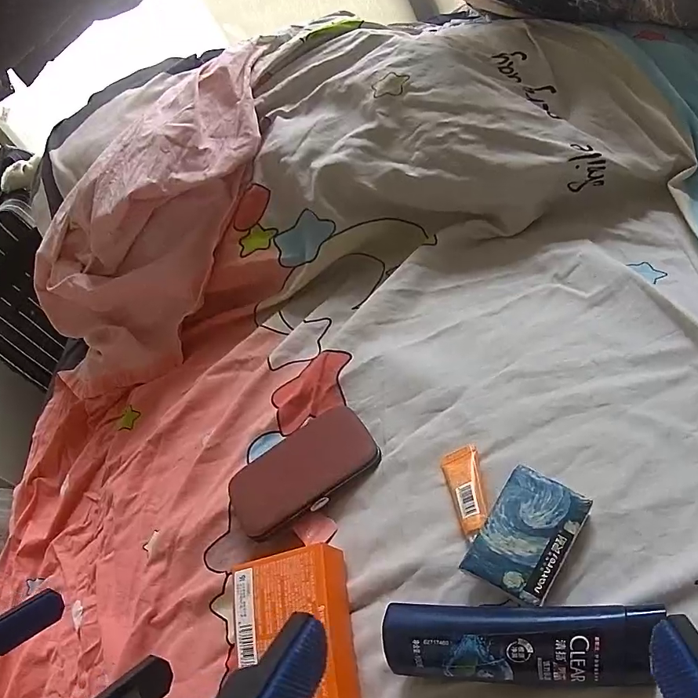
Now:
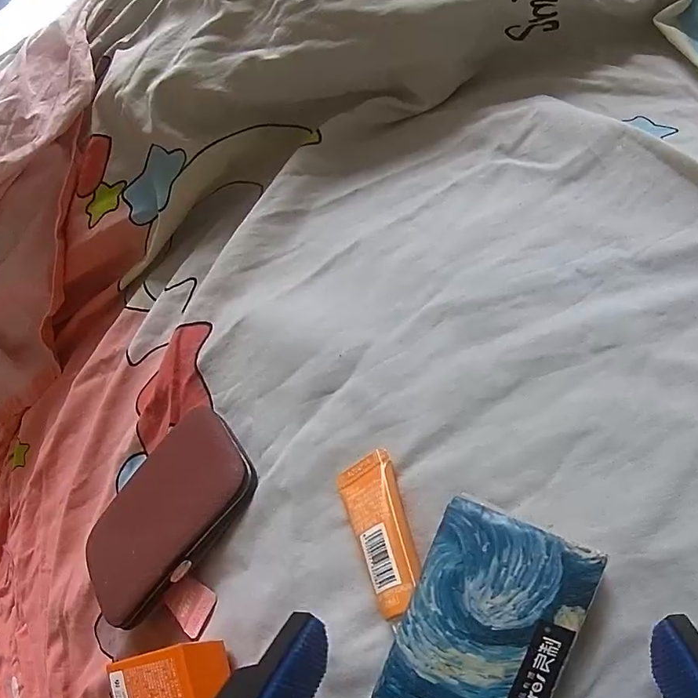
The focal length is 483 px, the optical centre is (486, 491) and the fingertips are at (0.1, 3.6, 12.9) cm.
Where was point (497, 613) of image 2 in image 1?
[536, 520]
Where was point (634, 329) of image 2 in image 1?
[619, 396]
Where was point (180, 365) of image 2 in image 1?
[324, 377]
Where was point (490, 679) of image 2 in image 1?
[529, 553]
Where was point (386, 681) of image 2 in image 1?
[471, 553]
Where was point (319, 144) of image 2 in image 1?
[435, 246]
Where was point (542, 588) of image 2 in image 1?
[559, 510]
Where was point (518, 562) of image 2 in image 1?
[548, 497]
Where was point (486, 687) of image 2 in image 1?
[526, 557]
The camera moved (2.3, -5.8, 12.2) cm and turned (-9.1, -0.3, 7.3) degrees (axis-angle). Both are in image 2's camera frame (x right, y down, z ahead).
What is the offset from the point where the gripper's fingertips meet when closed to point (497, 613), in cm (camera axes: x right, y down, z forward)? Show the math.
Same point in image 1: (536, 520)
Lens distortion: small
Without the rotation = (536, 520) rotated by (9.1, 0.3, -7.3) degrees = (537, 436)
Disparity in y = 436 − 613 = -177 px
Pixels from centre = 436 − 491 = -55 px
Depth = (focal length × move down − pixels from centre × move ahead) ÷ disparity = (483 × (-5.8) − (-55) × 12.2) ÷ (-177) = (-2801.4 − (-671)) ÷ (-177) = -2130.4 ÷ (-177) = 12.0 cm
Right of the camera = (x − centre x) × depth ÷ focal length = (497 − 486) × 12.0 ÷ 483 = 0.3 cm
Down from the camera = (y − centre y) × depth ÷ focal length = (613 − 491) × 12.0 ÷ 483 = 3.0 cm
Offset = (right, down, depth) − fingertips = (0.3, 3.0, 12.0) − (0.1, 3.6, 12.9) = (0.2, -0.6, -0.9) cm
Between the fingers? yes
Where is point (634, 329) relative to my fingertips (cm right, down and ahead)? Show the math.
Same point in image 1: (619, 396)
Lens distortion: too large to triangulate
Depth ≈ 15.0 cm
Right of the camera ≈ 5.0 cm
Down from the camera ≈ -5.4 cm
Offset = (right, down, depth) − fingertips = (5.0, -5.4, 15.0) − (0.1, 3.6, 12.9) = (4.9, -9.0, 2.1) cm
Between the fingers? no
